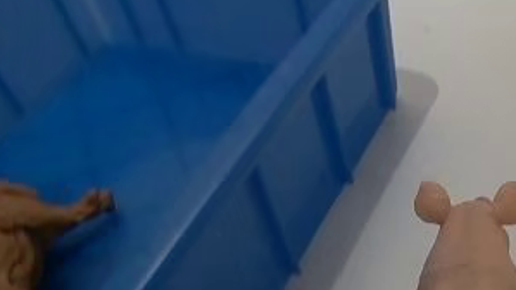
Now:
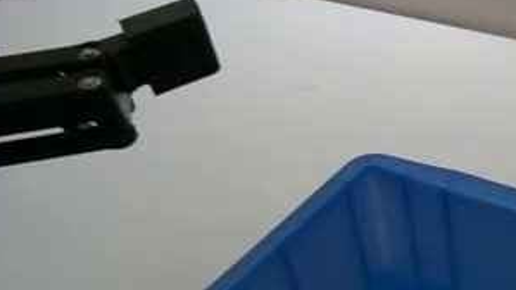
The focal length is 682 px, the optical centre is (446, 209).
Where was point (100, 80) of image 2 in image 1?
moved
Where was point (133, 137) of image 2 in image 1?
out of view
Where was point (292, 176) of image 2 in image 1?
out of view
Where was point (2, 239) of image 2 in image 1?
out of view
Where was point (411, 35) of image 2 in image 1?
out of view
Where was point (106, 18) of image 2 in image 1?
out of view
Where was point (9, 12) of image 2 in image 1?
out of view
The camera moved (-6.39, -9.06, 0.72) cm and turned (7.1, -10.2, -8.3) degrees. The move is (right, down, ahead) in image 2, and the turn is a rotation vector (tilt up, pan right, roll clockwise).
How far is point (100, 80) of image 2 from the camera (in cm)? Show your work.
In image 1: it moved, so can't triangulate
Estimated depth ~ 14.7 cm
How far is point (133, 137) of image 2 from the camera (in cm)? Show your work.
In image 1: out of view, so can't triangulate
Estimated depth ~ 15.6 cm
